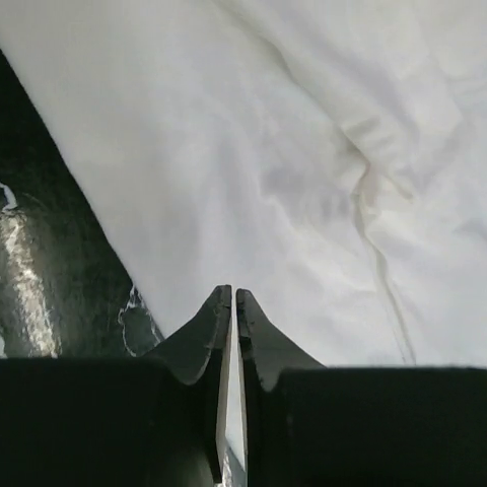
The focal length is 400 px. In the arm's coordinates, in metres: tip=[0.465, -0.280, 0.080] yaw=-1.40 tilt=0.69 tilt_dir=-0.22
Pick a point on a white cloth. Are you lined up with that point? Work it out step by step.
White cloth: at (317, 156)
Spot straight below the gripper: (199, 257)
Error right in the image ≈ 0.064 m
Error up in the image ≈ 0.052 m
Image right, in the arm's axes = (cos(yaw), sin(yaw)) = (cos(-1.40), sin(-1.40)) = (0.170, -0.985)
Image up, in the arm's axes = (-sin(yaw), cos(yaw)) = (0.985, 0.170)
Move = error right · image right + error up · image up = 0.064 · (0.170, -0.985) + 0.052 · (0.985, 0.170) = (0.062, -0.054) m
Goal = tip + move = (0.465, -0.280) + (0.062, -0.054) = (0.527, -0.334) m
Distance to move = √(0.062² + (-0.054)²) = 0.082 m
Lined up (within 0.02 m)? 0.082 ≥ 0.02, so no
